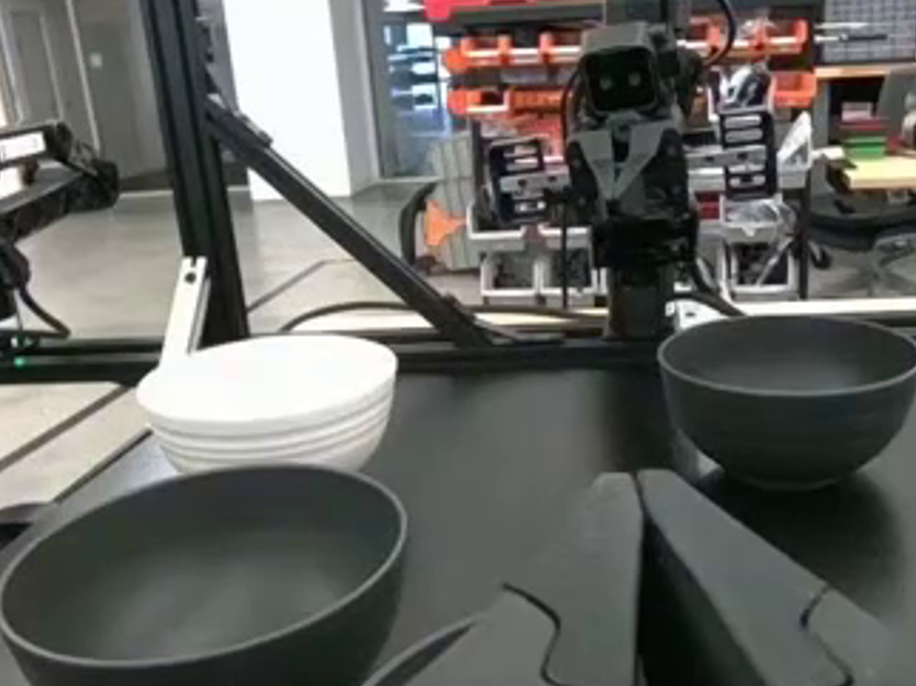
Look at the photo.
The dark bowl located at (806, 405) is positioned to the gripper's right.
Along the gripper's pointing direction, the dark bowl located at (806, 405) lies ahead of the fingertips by 34cm.
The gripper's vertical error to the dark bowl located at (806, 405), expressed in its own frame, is 14cm down.
